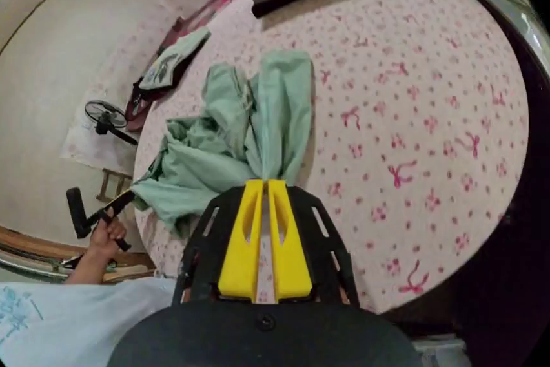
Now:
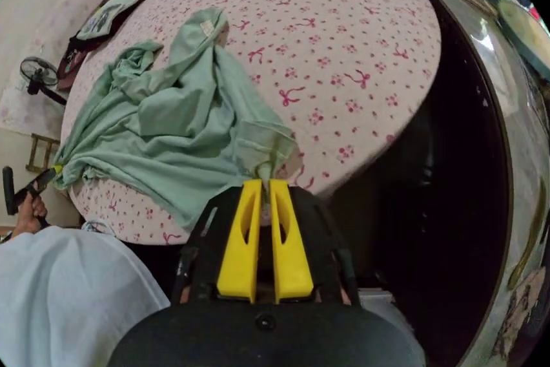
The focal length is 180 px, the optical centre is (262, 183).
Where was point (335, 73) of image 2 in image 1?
[445, 138]
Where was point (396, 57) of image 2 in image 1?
[496, 105]
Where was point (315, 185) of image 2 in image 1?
[428, 282]
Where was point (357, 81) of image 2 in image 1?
[469, 147]
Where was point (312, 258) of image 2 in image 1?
on the gripper
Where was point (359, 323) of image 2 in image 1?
on the gripper
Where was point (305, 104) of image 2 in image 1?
[420, 185]
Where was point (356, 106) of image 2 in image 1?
[471, 183]
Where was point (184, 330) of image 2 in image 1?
on the gripper
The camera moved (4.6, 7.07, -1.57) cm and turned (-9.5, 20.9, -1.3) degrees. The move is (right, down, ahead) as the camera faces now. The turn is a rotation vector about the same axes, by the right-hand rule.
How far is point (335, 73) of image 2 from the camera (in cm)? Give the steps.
In image 1: (445, 138)
Lens distortion: too large to triangulate
Estimated depth ≈ 19.5 cm
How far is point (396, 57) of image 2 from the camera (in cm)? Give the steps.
In image 1: (496, 105)
Lens distortion: too large to triangulate
Estimated depth ≈ 17.5 cm
